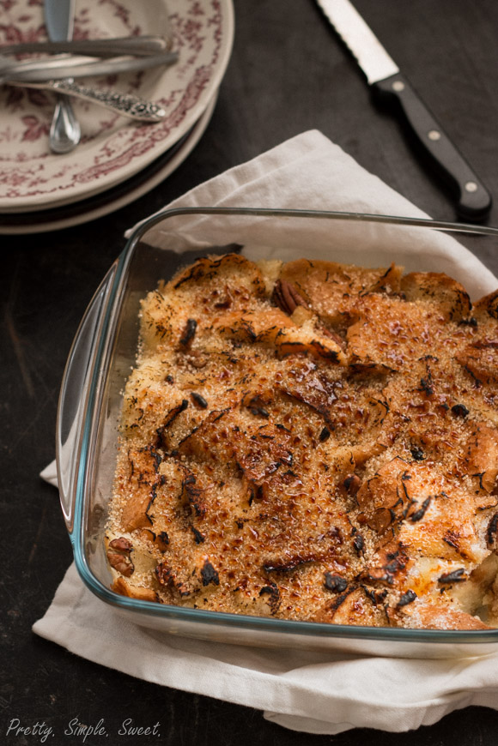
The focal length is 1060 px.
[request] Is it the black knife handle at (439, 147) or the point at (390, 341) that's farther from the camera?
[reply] the black knife handle at (439, 147)
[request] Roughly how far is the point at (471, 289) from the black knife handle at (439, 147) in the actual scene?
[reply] 0.113 metres
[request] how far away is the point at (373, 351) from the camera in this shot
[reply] 0.565 metres
